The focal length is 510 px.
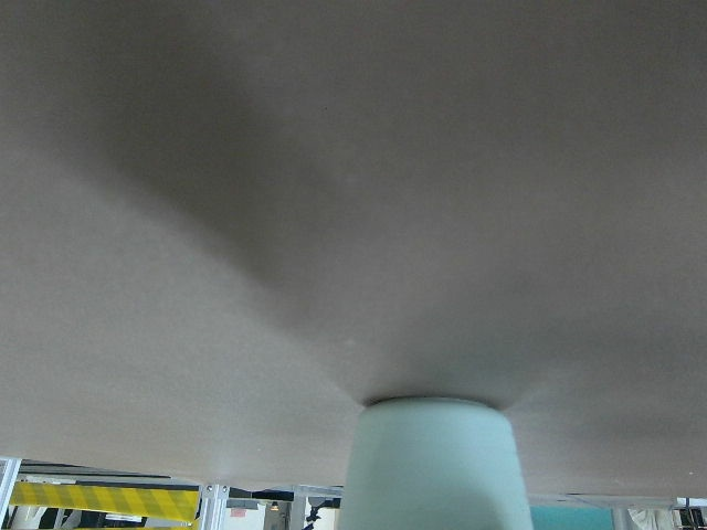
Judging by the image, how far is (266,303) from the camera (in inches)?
4.12

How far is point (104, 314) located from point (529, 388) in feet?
0.400

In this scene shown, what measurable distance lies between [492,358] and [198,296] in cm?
7.5

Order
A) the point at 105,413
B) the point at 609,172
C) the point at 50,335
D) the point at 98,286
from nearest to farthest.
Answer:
the point at 609,172 → the point at 98,286 → the point at 50,335 → the point at 105,413

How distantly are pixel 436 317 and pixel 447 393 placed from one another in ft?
0.245

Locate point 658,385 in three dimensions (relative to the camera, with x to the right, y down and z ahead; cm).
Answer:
(8.9, 3.4, 14.9)

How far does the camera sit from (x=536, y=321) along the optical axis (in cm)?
10.6

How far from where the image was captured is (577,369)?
0.138m

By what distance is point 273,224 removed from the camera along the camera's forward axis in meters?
0.076

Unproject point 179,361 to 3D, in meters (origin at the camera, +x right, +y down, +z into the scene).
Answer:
(-0.051, 0.027, 0.150)

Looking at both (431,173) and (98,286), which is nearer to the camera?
(431,173)

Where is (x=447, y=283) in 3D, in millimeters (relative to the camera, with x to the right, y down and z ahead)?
(17, 3, 91)

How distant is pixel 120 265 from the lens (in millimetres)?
92

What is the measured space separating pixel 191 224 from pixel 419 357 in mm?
76

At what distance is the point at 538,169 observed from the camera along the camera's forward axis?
0.201 ft

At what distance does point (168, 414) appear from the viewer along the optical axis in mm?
243

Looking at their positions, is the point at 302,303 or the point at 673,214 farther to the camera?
the point at 302,303

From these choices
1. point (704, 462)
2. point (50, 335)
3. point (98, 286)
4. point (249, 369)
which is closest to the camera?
point (98, 286)

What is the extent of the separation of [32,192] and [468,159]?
0.196 ft

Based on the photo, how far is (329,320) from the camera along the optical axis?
0.112 m

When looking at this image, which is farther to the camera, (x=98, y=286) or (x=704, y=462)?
(x=704, y=462)

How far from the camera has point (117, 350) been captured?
144 millimetres

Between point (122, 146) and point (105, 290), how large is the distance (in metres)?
0.052
